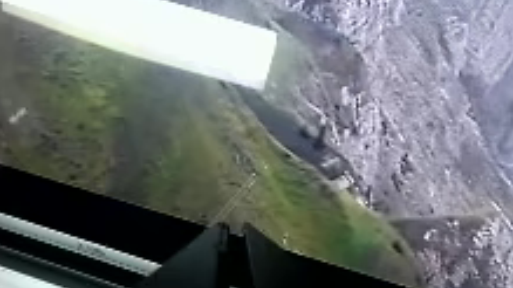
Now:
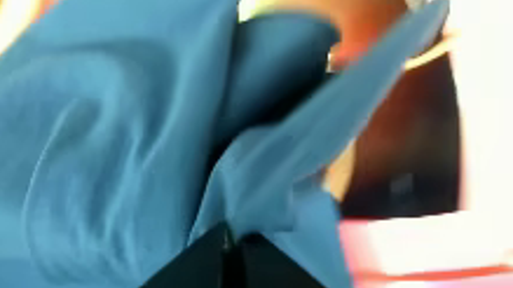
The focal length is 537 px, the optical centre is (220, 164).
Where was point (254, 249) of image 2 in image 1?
on the gripper
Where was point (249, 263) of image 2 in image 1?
on the gripper
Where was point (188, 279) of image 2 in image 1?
on the gripper
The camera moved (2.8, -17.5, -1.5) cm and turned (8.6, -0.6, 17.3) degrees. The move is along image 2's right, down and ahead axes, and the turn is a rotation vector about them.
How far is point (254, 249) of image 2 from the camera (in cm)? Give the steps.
Match in image 1: it moves with the camera, so can't triangulate
Depth ≈ 14.0 cm
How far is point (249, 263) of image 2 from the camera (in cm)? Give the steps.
Match in image 1: it moves with the camera, so can't triangulate
Depth ≈ 13.3 cm
